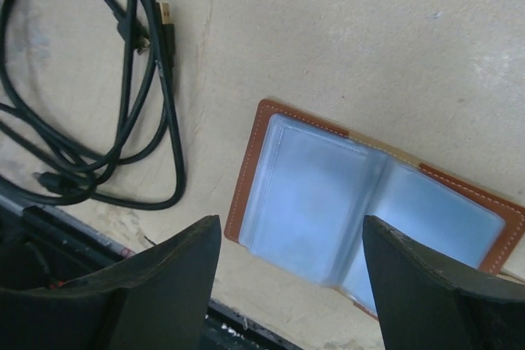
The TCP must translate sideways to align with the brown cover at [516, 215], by 117 millimeters right.
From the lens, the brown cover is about 174 millimeters away.
